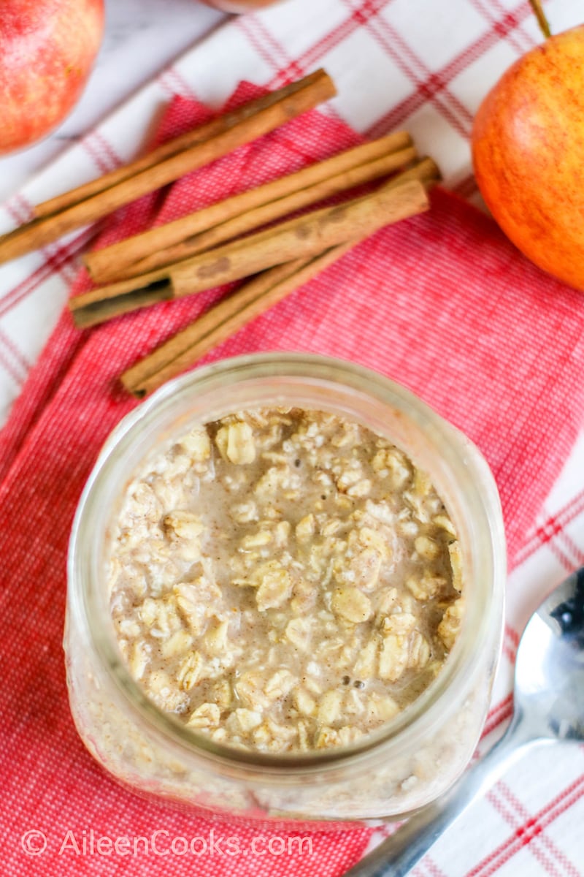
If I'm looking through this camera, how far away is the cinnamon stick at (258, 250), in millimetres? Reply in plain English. From the viewpoint of this photo, the cinnamon stick at (258, 250) is 319 mm away.
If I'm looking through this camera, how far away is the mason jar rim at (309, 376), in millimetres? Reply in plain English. From the viewpoint of this photo, the mason jar rim at (309, 376) is 286 mm away.
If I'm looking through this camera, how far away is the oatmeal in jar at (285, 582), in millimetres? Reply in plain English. From the viewpoint of this photo, the oatmeal in jar at (285, 582) is 285 mm away.
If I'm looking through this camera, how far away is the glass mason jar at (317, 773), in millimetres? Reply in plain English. From the viewpoint of this photo, the glass mason jar at (317, 773) is 264 mm away.
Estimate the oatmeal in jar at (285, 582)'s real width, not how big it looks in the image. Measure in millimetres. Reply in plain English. Measured across, the oatmeal in jar at (285, 582) comes to 65 mm.
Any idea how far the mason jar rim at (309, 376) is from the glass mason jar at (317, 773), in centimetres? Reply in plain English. A string stretched from the mason jar rim at (309, 376) to the glass mason jar at (317, 773) would measure 7.2 cm.
